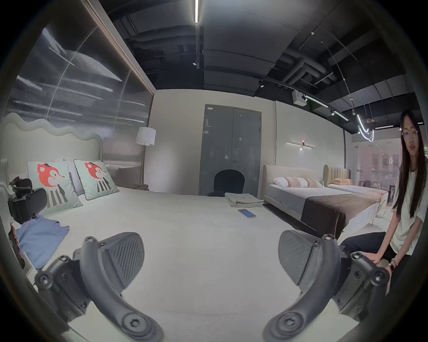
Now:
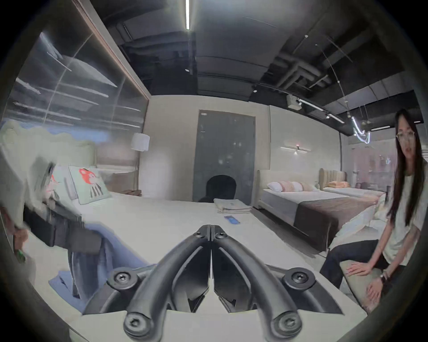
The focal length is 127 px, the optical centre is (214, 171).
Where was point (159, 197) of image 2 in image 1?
[167, 192]
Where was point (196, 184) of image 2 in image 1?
[202, 179]
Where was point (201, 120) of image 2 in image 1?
[207, 115]
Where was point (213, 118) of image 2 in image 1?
[219, 113]
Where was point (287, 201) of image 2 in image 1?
[293, 196]
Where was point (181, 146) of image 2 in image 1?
[187, 141]
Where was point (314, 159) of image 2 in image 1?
[319, 155]
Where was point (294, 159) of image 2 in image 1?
[300, 155]
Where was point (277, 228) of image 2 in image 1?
hidden
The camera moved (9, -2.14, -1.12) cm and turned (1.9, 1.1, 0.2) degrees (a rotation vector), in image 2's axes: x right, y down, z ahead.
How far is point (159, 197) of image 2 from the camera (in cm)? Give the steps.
Same point in image 1: (167, 192)
Lens distortion: small
Corrected for the turn = (167, 192) rotated by (-1.9, -1.1, -0.2) degrees = (164, 197)
Shift in x = 164 - 159 = 5 px, too small to triangulate
Estimated depth ~ 279.4 cm
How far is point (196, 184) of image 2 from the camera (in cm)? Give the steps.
Same point in image 1: (202, 179)
Lens distortion: small
Corrected for the turn = (202, 179) rotated by (-1.9, -1.1, -0.2) degrees = (200, 183)
Shift in x = 200 - 196 = 4 px, too small to triangulate
Estimated depth ~ 289.4 cm
